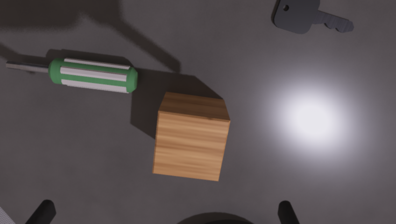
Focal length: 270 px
Is the robot's tool lined up with the block, allowing 1 inch of error? Answer yes or no. -> Yes.
Is the robot's tool lined up with the key, allowing 2 inches of error? Answer yes or no. -> No.
Is the robot's tool lined up with the screwdriver, allowing 1.4 inches of error? Answer yes or no. -> No.
Forward distance along the approach axis, fingertips to the key? -> The forward offset of the key from the gripper's fingertips along the gripper's axis is 4.0 inches.
How far forward is the block, measured from the fingertips along where the gripper points? -> The gripper's remaining advance to be level with the block is 2.2 inches.
How much farther forward along the tool axis is the screwdriver than the fingertips? -> Looking down the gripper's axis, the fingertips are behind the screwdriver by 3.2 inches.
